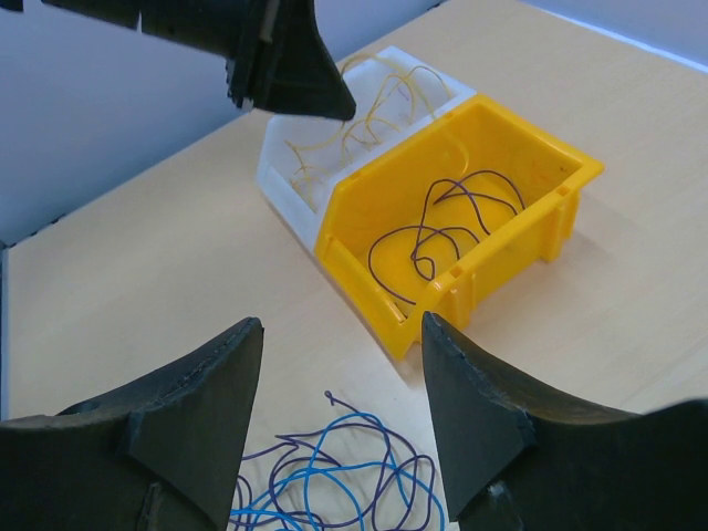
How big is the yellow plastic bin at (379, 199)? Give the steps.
Physical size ≈ 18.5 cm
Edges: (347, 296), (555, 138)
Size in pixels = √((555 - 347)² + (296 - 138)²) = 261 px
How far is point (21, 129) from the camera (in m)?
0.489
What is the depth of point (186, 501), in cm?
8.2
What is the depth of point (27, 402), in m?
0.383
